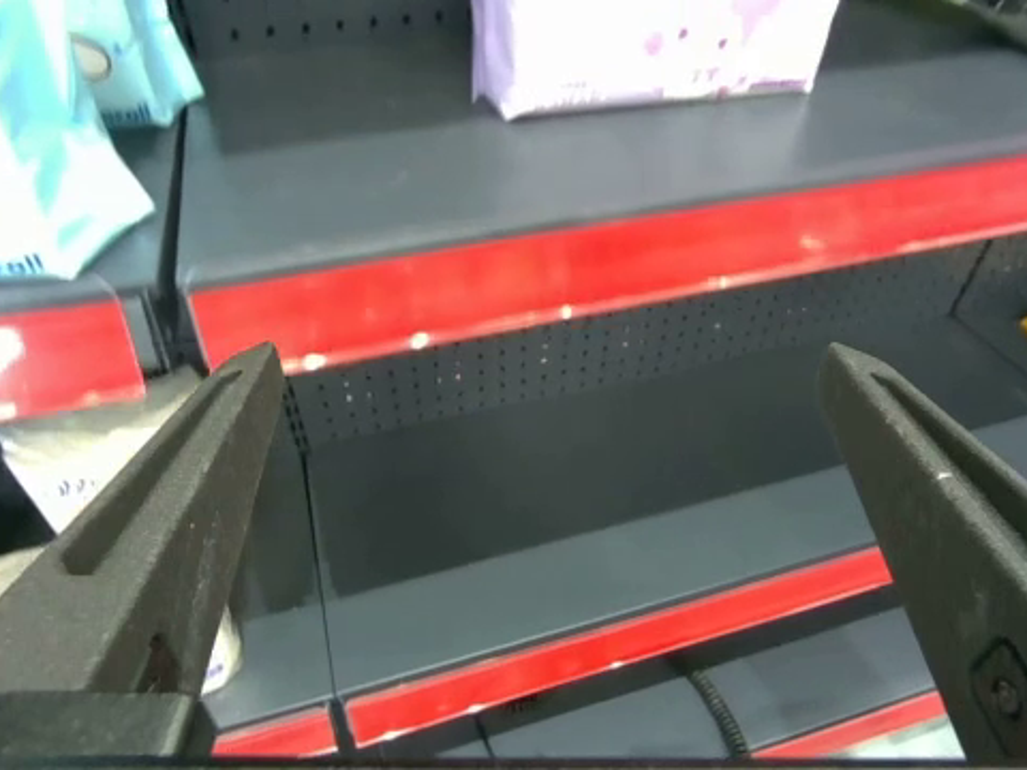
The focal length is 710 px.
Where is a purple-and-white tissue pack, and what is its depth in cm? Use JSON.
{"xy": [572, 54], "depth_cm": 38.9}
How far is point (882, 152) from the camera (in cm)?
36.4
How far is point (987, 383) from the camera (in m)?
0.839
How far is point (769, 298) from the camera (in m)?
0.843
